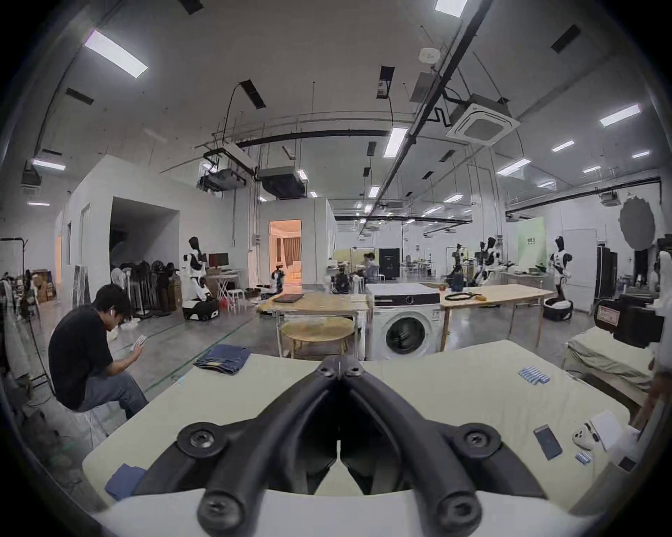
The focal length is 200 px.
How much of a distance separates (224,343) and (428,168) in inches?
367.63

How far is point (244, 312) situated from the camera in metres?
3.89

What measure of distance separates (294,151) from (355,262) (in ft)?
15.57

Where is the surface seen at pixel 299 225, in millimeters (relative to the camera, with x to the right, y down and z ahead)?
(-1229, -1480, 6543)

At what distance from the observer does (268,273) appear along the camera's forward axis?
638.5cm

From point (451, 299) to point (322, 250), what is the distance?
16.638 feet

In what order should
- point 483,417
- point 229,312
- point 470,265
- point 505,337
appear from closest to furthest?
point 483,417
point 505,337
point 229,312
point 470,265

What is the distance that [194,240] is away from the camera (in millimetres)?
3078

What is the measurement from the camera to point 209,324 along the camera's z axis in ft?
9.66

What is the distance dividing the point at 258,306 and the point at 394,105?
18.743ft

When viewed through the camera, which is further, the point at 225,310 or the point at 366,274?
the point at 366,274

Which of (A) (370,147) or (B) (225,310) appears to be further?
(A) (370,147)

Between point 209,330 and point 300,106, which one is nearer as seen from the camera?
point 209,330

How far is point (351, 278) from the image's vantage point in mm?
3026

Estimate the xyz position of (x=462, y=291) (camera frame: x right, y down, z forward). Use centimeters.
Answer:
(140.9, 24.9, 194.5)

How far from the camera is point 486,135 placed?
7.487ft

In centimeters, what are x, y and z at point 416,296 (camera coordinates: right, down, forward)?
(64.8, 22.6, 152.6)

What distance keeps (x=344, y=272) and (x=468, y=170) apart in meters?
6.36

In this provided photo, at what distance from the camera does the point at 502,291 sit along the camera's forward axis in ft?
6.06

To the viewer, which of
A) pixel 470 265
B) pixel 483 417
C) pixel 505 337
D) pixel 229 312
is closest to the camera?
pixel 483 417

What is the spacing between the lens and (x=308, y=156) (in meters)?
6.86

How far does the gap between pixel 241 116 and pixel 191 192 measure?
2.59 meters

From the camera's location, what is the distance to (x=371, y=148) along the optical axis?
638.3cm
